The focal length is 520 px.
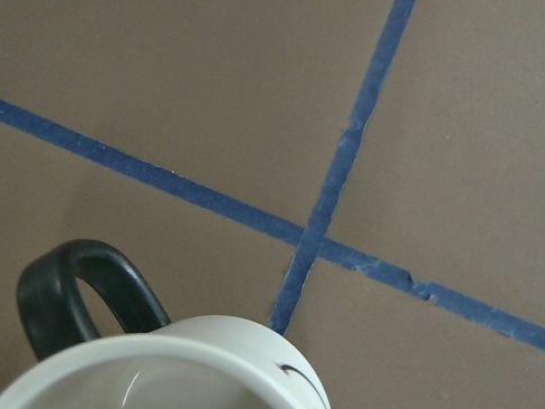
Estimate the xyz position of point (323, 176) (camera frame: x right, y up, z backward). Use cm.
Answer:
(2.4, 1.4, -24.6)

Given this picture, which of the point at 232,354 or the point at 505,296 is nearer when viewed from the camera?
the point at 232,354

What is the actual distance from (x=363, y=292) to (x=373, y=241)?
0.078ft

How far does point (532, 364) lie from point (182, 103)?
0.203 meters

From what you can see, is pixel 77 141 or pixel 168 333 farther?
pixel 77 141

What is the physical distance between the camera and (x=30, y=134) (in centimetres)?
25.0

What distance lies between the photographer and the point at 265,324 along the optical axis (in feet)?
0.778

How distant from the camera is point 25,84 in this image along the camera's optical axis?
0.252 meters

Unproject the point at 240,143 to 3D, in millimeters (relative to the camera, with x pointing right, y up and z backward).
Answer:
(-15, 29, -248)

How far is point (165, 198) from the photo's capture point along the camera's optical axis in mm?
245

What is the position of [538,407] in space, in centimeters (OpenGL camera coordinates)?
(12.0, -9.2, -23.1)

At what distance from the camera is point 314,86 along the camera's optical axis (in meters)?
0.251

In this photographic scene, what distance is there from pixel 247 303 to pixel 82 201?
9.0cm

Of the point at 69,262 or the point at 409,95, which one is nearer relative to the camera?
the point at 69,262

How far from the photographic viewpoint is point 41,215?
24.5 centimetres

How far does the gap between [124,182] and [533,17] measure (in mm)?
218

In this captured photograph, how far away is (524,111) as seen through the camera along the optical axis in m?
0.248

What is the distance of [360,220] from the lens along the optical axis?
24.3cm

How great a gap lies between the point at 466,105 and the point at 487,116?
0.038 feet

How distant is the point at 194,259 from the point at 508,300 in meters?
0.147

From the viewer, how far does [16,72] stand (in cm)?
25.3

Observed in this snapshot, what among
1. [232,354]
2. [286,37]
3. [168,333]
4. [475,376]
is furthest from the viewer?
[286,37]

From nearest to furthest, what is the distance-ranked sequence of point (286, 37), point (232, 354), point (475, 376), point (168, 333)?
1. point (232, 354)
2. point (168, 333)
3. point (475, 376)
4. point (286, 37)
